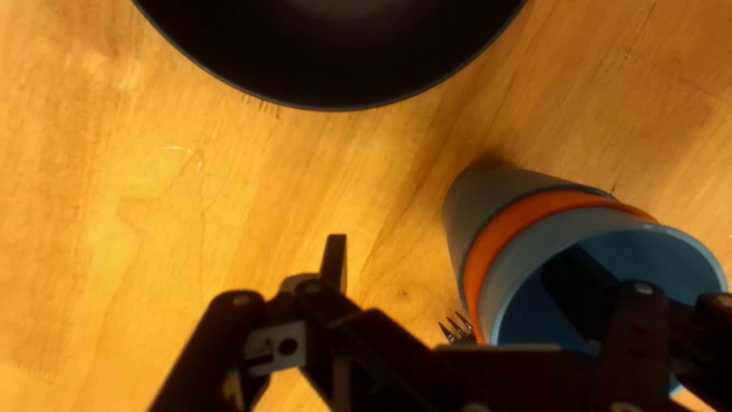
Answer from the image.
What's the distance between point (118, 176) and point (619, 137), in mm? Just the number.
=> 285
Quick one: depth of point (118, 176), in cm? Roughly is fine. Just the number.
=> 24
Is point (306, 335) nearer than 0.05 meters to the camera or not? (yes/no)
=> no
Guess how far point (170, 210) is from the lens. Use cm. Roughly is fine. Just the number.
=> 24
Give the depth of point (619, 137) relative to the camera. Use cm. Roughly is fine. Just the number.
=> 24
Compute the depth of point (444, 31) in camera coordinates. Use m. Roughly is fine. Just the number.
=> 0.19
